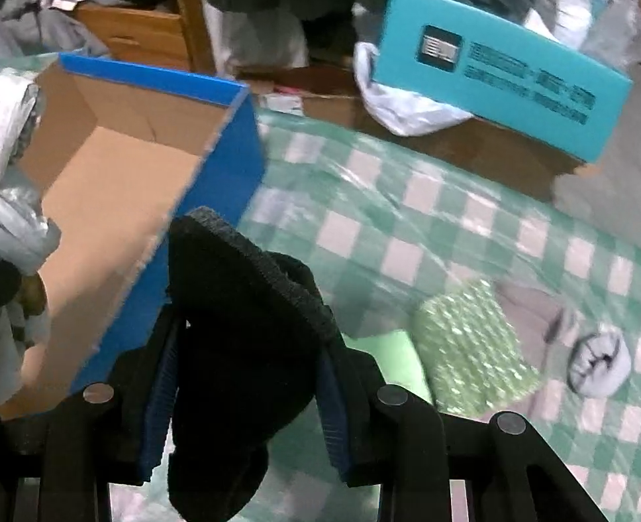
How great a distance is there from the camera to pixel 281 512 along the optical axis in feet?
0.863

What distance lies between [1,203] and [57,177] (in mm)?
319

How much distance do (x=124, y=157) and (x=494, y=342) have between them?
387 mm

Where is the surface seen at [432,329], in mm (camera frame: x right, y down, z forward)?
(87, 53, 304)

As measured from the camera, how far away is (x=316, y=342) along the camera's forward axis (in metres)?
0.102

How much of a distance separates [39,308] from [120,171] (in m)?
0.266

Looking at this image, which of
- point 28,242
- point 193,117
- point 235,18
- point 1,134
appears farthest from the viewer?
point 235,18

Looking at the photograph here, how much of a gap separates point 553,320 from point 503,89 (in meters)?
0.312

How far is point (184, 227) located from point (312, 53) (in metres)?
0.833

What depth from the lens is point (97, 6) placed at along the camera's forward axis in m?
0.748

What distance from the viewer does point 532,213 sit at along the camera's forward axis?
364mm

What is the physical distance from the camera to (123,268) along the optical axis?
335mm

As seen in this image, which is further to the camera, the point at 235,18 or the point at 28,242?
the point at 235,18

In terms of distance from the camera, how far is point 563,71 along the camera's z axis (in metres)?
0.408

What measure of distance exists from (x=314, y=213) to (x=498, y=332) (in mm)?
183

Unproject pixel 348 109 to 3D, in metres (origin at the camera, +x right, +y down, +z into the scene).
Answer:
(0.058, -0.274, 0.712)

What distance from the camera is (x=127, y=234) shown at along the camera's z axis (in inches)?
13.71

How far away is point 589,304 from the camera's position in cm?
34.4

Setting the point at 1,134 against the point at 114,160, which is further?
the point at 114,160

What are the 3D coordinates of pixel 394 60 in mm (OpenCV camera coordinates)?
(103, -250, 473)

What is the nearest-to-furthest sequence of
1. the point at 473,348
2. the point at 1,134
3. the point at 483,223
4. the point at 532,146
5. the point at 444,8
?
the point at 1,134
the point at 473,348
the point at 483,223
the point at 444,8
the point at 532,146

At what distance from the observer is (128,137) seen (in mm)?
394
